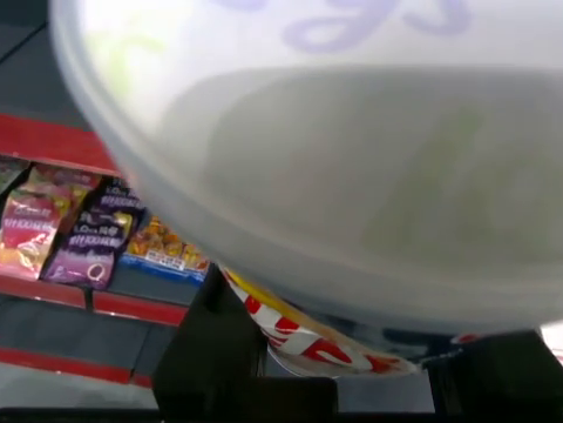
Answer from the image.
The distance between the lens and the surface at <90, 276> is 0.723 meters.
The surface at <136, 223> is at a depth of 0.785 meters.
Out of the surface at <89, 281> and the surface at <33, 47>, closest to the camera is the surface at <33, 47>.
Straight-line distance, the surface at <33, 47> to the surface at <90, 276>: 0.408 meters.
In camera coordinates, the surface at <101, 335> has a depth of 1.051 meters.
